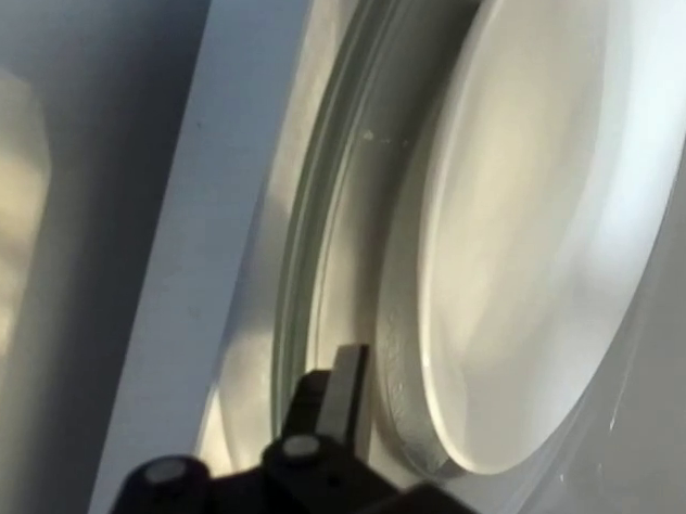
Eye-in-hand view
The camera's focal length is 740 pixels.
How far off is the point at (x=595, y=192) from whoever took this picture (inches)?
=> 10.3 in
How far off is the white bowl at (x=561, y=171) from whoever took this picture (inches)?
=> 9.6 in
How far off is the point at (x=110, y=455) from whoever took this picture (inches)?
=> 6.8 in
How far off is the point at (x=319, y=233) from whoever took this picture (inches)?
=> 6.4 in
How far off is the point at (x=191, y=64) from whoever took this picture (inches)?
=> 7.2 in
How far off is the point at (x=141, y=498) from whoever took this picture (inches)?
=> 4.2 in
